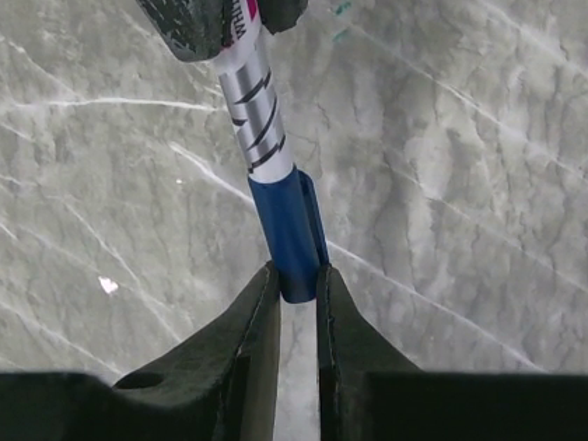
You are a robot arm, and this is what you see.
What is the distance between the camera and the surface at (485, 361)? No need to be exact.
23 cm
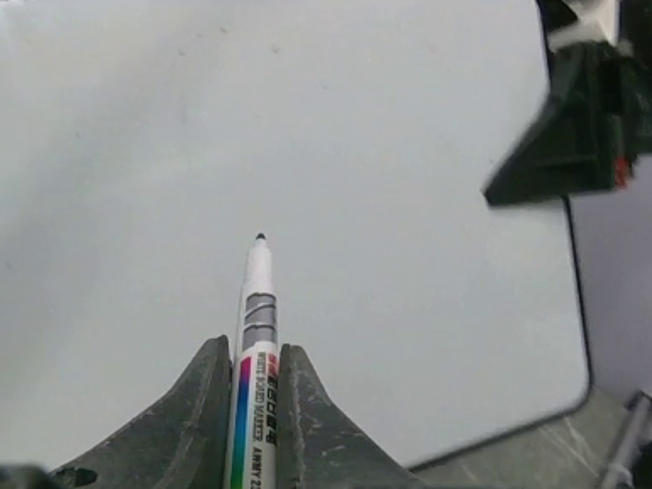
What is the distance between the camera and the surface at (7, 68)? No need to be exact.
32 cm
